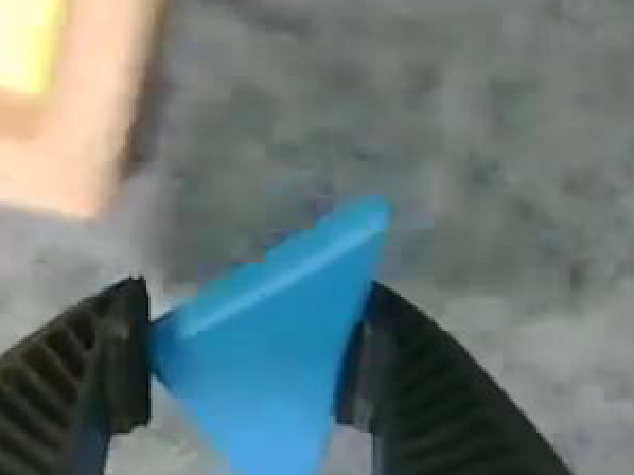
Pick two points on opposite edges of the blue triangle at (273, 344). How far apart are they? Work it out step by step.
Real size ≈ 2.3 cm
Edge pixels: (167, 314), (344, 365)
Size in the image = √((344 - 167)² + (365 - 314)²) = 184 px
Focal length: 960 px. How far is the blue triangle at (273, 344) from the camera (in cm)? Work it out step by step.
Distance from the camera = focal length · real size / size in the image = 960 · 2.3 / 184 = 12.0 cm
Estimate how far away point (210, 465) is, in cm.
14.4
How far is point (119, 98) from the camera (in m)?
0.111
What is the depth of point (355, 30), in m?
0.115
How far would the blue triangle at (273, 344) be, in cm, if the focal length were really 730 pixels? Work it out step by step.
Distance from the camera = focal length · real size / size in the image = 730 · 2.3 / 184 = 9.1 cm
